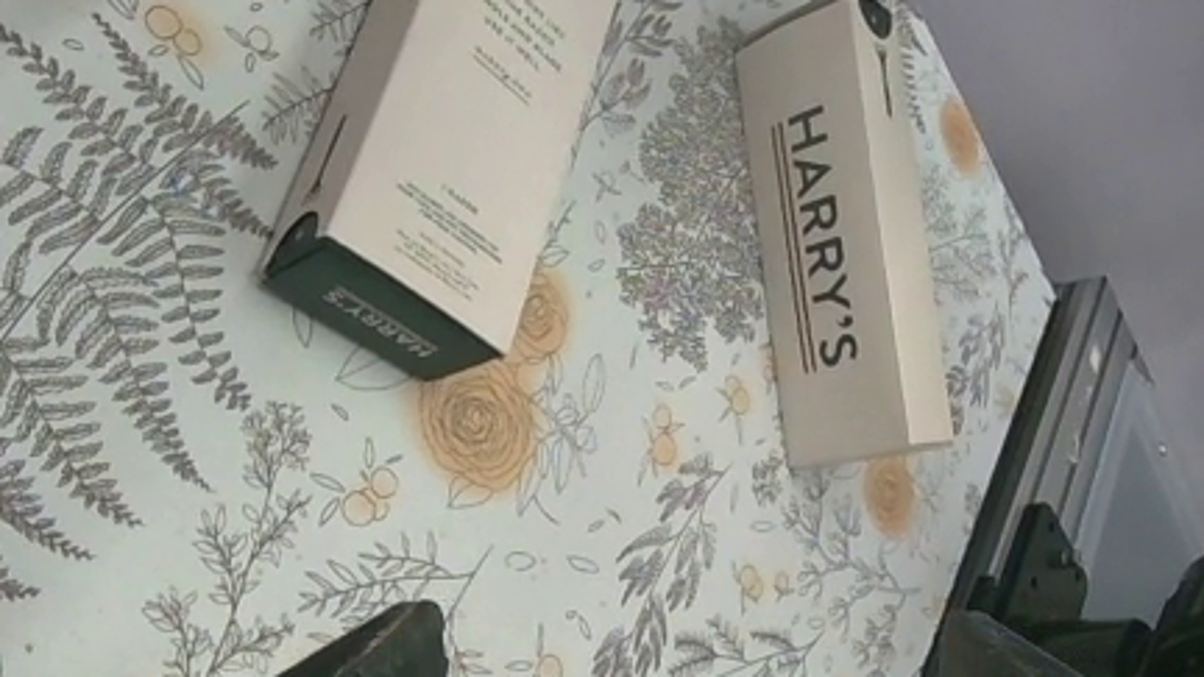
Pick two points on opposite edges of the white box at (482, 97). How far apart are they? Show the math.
Physical span ≈ 6.2 cm
Edge pixels: (350, 55), (576, 127)
Apparent span = √((576 − 350)² + (127 − 55)²) = 237 px
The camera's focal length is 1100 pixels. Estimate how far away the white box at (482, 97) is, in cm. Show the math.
Distance from the camera = focal length × physical span ÷ apparent span = 1100 × 6.2 ÷ 237 = 28.8 cm
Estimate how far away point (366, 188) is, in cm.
25.4
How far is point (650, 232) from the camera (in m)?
0.381
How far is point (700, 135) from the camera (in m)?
0.408
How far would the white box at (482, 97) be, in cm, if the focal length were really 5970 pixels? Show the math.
Distance from the camera = focal length × physical span ÷ apparent span = 5970 × 6.2 ÷ 237 = 156.2 cm
